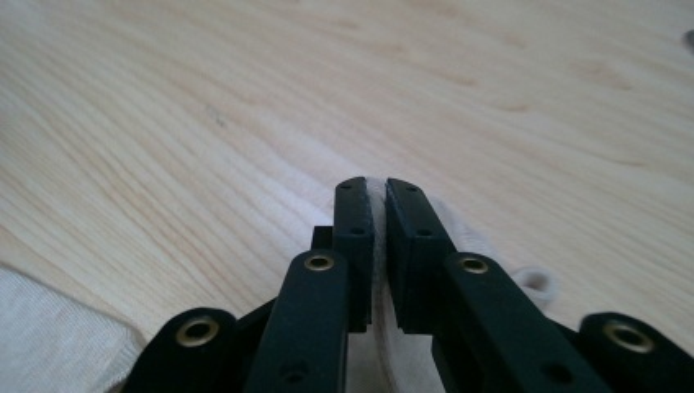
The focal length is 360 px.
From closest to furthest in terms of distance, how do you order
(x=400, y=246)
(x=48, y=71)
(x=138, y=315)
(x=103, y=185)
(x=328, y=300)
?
(x=328, y=300) < (x=400, y=246) < (x=138, y=315) < (x=103, y=185) < (x=48, y=71)

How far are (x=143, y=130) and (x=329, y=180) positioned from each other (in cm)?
9.7

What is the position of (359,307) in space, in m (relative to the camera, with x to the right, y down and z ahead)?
(0.003, 0.025, 0.081)

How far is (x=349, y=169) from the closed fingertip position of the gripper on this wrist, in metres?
0.062

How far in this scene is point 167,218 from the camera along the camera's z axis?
0.495 ft

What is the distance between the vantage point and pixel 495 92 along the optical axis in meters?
0.208

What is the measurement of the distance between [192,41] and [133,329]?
0.168 m

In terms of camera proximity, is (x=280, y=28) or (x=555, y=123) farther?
(x=280, y=28)

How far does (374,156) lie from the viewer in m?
0.176

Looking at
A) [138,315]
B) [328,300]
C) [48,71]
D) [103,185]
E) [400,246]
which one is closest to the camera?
[328,300]

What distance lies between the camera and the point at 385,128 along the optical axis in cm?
18.7

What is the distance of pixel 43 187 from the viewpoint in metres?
0.155

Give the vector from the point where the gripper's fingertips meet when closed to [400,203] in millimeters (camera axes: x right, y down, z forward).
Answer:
(6, -4, -17)

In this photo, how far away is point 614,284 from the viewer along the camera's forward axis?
148 millimetres

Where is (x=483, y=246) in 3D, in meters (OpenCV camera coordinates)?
(0.059, 0.022, 0.152)

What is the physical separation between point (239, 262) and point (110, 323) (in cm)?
4.9

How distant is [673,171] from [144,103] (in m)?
0.279

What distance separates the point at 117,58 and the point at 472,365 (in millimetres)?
236

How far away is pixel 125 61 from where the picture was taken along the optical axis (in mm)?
202

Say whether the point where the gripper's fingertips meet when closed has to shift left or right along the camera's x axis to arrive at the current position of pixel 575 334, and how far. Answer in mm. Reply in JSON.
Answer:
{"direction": "right", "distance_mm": 31}

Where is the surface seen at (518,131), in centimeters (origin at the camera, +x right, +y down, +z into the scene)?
(9.3, -3.5, 19.2)

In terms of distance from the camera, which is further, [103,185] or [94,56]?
[94,56]

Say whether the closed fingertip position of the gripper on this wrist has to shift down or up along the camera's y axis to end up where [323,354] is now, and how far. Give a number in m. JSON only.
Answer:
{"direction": "down", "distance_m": 0.016}

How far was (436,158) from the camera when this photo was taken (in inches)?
7.01

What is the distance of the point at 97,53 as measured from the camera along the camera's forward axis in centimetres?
20.4

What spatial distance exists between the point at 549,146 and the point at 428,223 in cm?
13.9

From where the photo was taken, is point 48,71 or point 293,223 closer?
point 293,223
